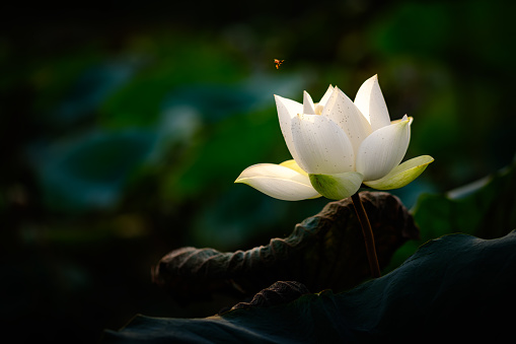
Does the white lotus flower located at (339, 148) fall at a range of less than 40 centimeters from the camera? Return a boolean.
false
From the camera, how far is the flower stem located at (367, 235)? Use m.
0.777
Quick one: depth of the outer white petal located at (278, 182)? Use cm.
76.1
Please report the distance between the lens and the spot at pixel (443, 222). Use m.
0.978
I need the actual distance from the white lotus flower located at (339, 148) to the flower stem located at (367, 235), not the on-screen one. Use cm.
9.6
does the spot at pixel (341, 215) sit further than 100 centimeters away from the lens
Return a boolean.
false
